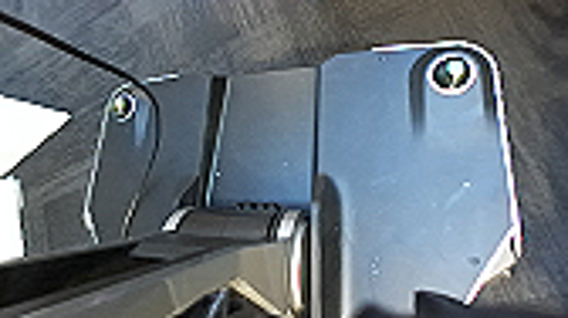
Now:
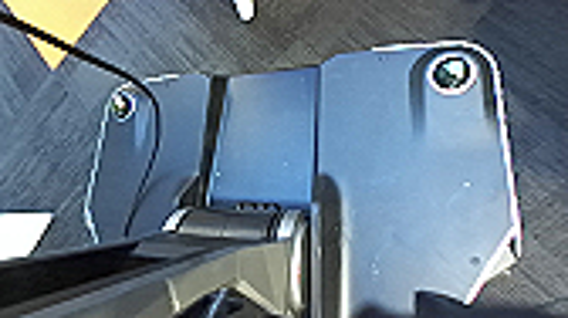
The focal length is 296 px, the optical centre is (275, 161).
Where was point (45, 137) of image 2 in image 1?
[85, 37]
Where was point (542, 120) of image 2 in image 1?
[566, 227]
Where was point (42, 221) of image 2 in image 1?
[59, 119]
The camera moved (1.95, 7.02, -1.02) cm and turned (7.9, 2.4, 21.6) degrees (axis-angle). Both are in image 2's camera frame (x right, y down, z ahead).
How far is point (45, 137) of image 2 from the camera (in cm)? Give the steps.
Match in image 1: (85, 37)
Lens distortion: small
Without the rotation = (85, 37) rotated by (-7.9, -2.4, -21.6) degrees = (48, 158)
Disparity in y = 158 - 137 = 21 px
Pixels from centre = 158 - 161 = -3 px
Depth = (focal length · move down - pixels from centre · move ahead) / disparity = (296 · 7.02 - (-3) · (-1.02)) / 21 = (2077.92 - 3.06) / 21 = 2074.86 / 21 = 98.8 cm
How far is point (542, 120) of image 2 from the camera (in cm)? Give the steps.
Match in image 1: (566, 227)
Lens distortion: small
Without the rotation = (566, 227) rotated by (-7.9, -2.4, -21.6) degrees = (558, 158)
Disparity in y = 158 - 120 = 38 px
Pixels from centre = 158 - 161 = -3 px
Depth = (focal length · move down - pixels from centre · move ahead) / disparity = (296 · 7.02 - (-3) · (-1.02)) / 38 = (2077.92 - 3.06) / 38 = 2074.86 / 38 = 54.6 cm
